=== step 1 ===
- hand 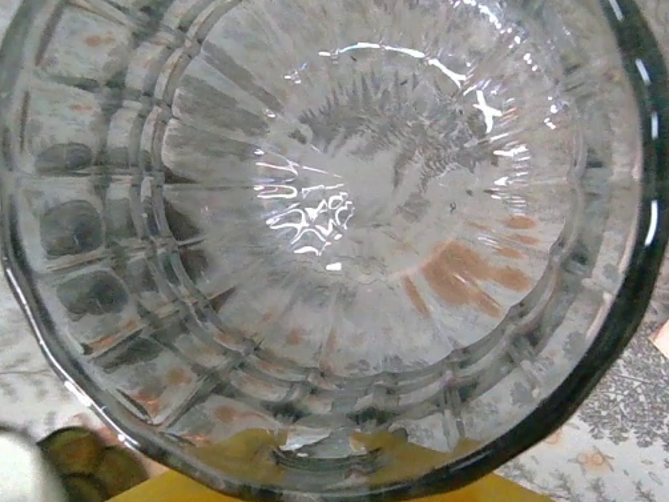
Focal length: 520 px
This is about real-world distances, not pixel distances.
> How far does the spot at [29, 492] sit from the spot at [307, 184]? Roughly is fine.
about 157 mm
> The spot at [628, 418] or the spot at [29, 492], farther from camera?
the spot at [628, 418]
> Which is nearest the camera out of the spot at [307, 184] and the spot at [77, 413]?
the spot at [307, 184]
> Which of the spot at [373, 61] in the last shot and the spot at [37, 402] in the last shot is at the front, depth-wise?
the spot at [373, 61] in the last shot
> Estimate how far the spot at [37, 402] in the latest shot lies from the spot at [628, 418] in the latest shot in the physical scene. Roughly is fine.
about 413 mm
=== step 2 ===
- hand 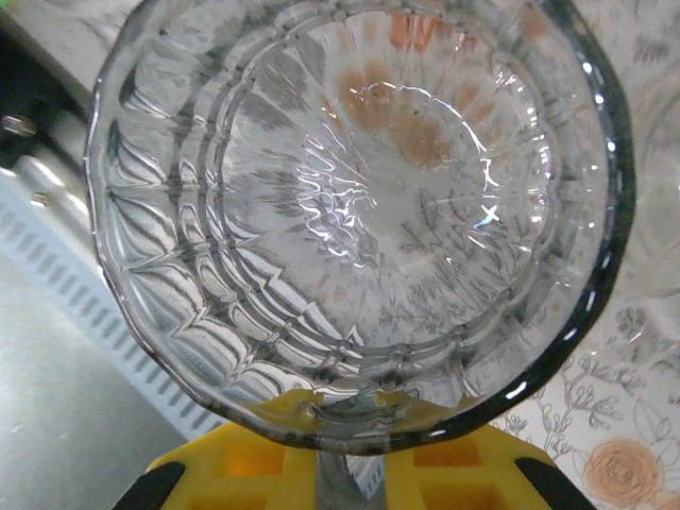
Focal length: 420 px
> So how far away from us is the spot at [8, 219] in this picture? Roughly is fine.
about 292 mm
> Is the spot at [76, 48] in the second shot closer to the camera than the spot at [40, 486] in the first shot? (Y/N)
N
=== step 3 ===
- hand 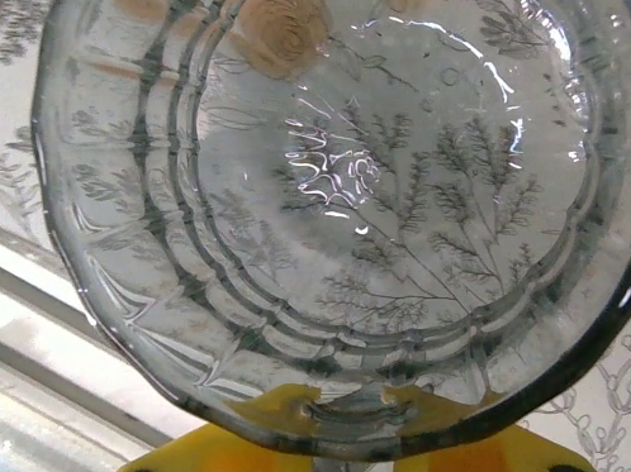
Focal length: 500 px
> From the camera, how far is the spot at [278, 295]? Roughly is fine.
about 170 mm
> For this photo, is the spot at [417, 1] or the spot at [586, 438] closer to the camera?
the spot at [417, 1]
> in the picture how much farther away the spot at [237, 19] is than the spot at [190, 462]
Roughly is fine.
about 88 mm
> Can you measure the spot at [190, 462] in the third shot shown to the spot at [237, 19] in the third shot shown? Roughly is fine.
about 133 mm
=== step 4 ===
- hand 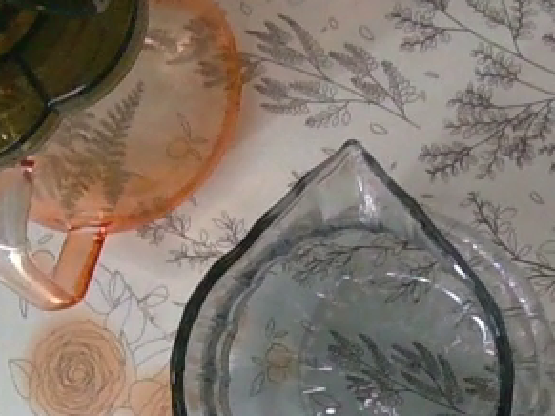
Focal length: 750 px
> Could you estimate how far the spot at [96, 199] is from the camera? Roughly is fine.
about 290 mm
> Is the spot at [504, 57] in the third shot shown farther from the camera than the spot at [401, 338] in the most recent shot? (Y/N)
N
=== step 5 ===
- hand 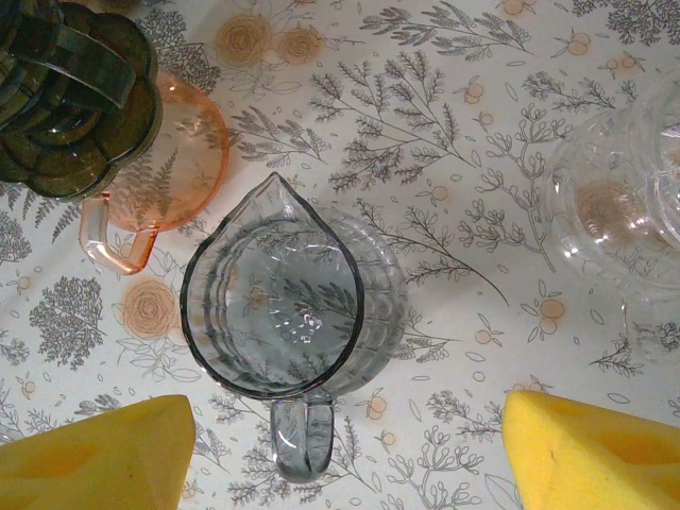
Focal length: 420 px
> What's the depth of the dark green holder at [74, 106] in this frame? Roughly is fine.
about 177 mm
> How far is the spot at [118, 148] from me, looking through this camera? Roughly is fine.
about 185 mm
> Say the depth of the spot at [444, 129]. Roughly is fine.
about 259 mm
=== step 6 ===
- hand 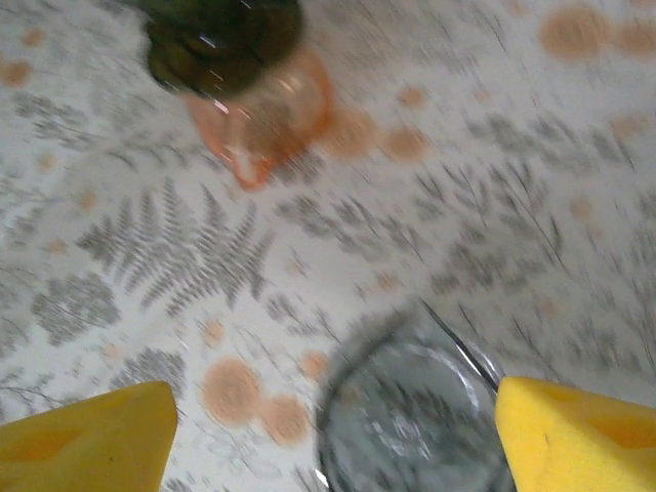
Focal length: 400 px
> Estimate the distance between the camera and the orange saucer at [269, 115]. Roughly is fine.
about 264 mm
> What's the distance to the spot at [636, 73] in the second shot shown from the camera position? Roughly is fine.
about 223 mm
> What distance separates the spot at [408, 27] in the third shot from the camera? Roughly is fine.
about 151 mm
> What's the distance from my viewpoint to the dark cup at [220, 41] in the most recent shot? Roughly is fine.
about 208 mm
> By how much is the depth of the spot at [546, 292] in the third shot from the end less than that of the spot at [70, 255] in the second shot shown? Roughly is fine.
44 mm
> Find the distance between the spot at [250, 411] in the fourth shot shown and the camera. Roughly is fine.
about 260 mm
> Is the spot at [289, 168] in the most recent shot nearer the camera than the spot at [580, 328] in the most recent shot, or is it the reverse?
the spot at [580, 328] in the most recent shot
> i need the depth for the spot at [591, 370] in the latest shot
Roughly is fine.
about 228 mm
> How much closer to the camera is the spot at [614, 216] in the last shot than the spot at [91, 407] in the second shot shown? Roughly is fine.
45 mm
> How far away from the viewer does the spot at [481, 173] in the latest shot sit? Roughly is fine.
about 266 mm
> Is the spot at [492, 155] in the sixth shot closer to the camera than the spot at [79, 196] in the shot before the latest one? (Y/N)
N
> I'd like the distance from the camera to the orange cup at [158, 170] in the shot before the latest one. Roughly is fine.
about 285 mm
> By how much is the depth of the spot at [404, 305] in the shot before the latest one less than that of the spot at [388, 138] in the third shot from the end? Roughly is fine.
35 mm
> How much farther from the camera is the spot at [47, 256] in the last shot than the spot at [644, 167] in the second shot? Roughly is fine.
85 mm
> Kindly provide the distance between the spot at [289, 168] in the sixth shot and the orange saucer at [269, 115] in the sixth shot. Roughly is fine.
about 43 mm
